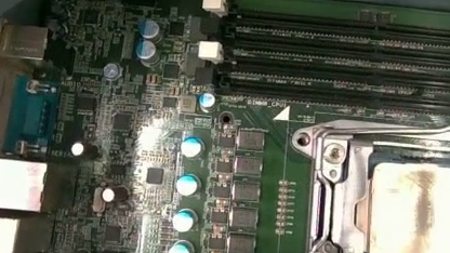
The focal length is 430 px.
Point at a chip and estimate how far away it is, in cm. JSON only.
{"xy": [250, 140], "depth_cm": 17.1}
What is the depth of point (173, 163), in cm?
17.5
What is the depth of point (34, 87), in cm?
17.3
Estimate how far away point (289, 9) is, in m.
0.19
